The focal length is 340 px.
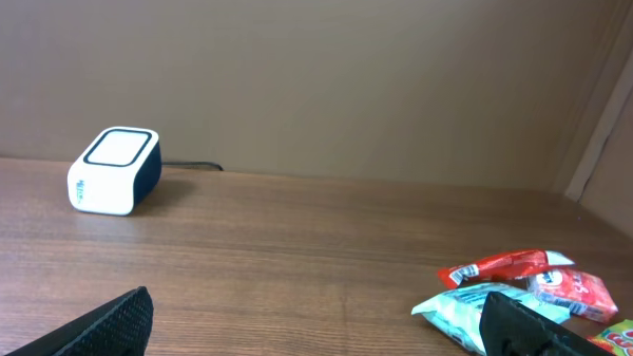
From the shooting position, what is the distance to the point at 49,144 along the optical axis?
0.596m

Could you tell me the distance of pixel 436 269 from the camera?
41.9cm

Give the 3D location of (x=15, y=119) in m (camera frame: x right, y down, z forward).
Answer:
(-0.510, -0.098, 0.575)

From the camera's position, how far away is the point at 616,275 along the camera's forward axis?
17.52 inches

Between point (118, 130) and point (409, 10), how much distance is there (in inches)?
18.76

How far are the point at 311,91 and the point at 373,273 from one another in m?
0.315

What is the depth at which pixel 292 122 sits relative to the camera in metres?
0.592

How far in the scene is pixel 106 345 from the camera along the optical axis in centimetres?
7.5

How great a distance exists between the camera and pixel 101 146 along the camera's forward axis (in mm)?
481

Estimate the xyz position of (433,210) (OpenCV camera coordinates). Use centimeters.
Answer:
(19.2, 5.4, 56.1)

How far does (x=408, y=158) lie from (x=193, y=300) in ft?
1.454

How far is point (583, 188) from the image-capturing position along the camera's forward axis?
25.75 inches

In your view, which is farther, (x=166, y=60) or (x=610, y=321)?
(x=166, y=60)

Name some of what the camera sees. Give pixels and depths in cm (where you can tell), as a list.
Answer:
- scanner (115, 169): 44.7 cm
- dark cable (198, 163)

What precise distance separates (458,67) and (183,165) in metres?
0.507

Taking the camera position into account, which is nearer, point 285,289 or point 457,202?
point 285,289

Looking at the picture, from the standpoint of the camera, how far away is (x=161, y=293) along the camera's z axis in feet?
1.127

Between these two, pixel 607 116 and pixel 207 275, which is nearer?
pixel 207 275
